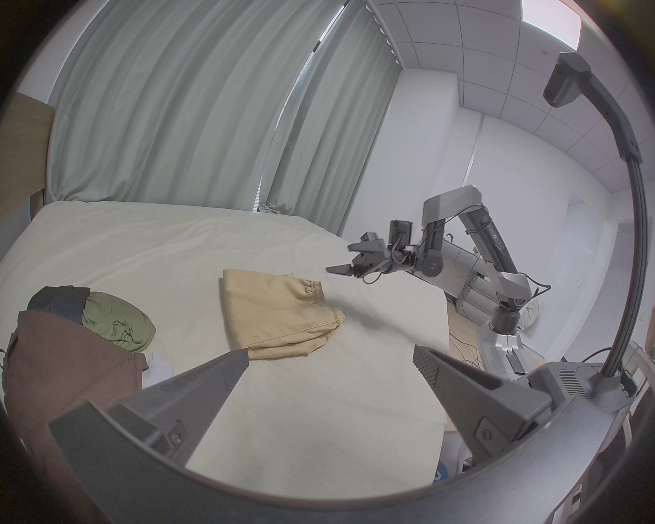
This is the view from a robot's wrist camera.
Question: If I'm looking through this camera, how far away is the surface at (x=359, y=184)?
Answer: Roughly 2.21 m.

Question: If I'm looking through this camera, how far away is the surface at (x=330, y=114)?
Answer: Roughly 1.36 m.

Question: If I'm looking through this camera, how far away is the surface at (x=439, y=286)?
Answer: Roughly 2.38 m.

Question: If I'm looking through this camera, how far away is the surface at (x=488, y=238)?
Answer: Roughly 0.32 m.

Question: If I'm looking through this camera, how far away is the surface at (x=354, y=183)?
Answer: Roughly 2.14 m.

